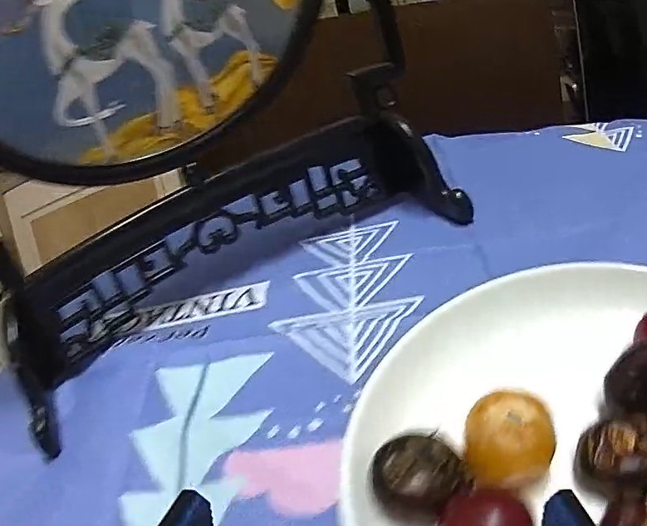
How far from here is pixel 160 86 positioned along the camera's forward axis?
345 mm

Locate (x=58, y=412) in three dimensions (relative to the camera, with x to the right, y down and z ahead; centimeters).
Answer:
(-20.9, 10.5, 34.8)

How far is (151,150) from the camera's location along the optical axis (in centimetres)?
35.8

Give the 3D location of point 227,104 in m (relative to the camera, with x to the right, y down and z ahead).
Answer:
(-0.073, -0.122, 0.372)

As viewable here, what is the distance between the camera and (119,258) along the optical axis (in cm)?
37.2

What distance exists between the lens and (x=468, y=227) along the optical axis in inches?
16.30

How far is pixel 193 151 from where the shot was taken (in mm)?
369

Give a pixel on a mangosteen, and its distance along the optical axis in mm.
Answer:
(414, 477), 182 mm

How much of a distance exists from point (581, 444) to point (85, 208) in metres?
1.242

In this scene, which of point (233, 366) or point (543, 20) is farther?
point (543, 20)

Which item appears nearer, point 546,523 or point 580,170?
point 546,523

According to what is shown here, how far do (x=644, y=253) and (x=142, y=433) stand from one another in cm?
37.1

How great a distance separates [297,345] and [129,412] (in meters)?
0.125

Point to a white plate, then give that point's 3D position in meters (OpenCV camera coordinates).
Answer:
(425,369), at (0.051, 0.053, 0.248)

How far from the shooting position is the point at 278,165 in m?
0.410

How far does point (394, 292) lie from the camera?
0.357m

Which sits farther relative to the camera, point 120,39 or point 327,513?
point 120,39

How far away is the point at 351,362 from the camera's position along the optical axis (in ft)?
1.001

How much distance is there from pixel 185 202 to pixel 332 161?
12.9cm

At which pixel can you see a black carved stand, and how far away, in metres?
(118, 12), 0.310 metres
